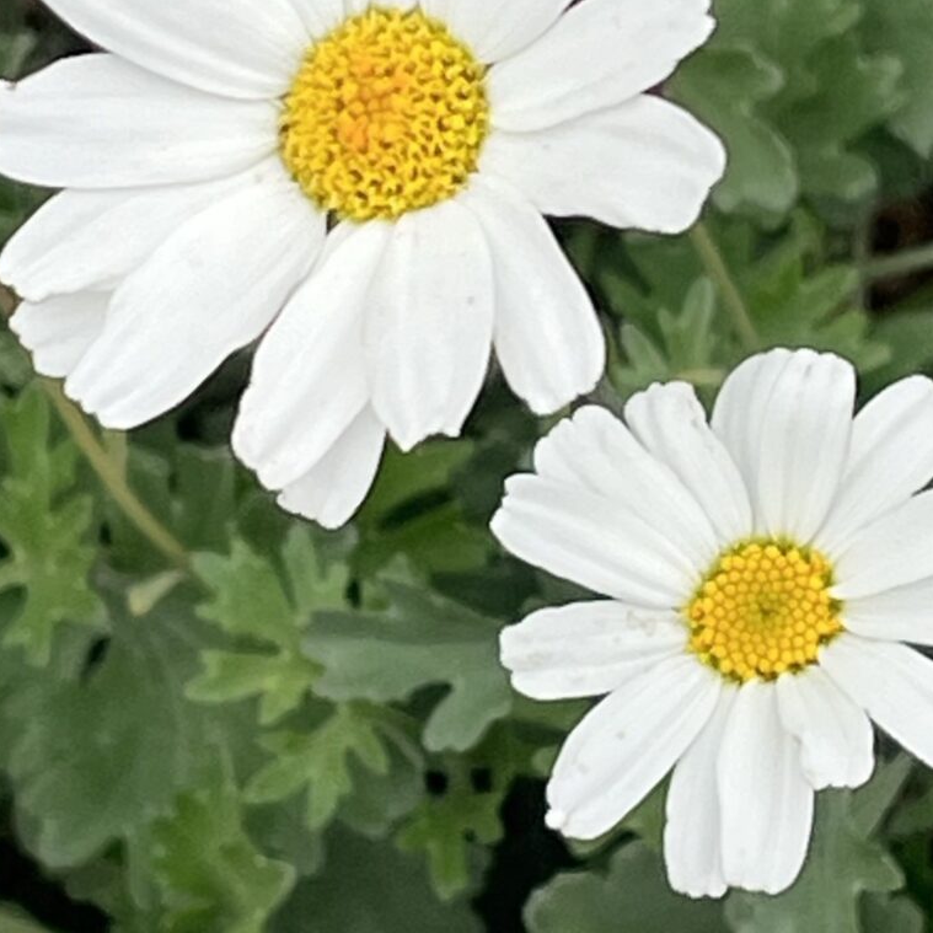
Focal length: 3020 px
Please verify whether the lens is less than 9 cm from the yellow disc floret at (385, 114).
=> nope
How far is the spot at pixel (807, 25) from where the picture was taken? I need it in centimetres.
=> 25.8 cm
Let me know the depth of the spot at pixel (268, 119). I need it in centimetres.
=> 20.5 cm
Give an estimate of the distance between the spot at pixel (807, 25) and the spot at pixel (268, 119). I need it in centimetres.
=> 6.8 cm
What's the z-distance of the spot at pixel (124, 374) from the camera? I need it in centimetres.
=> 19.8 cm
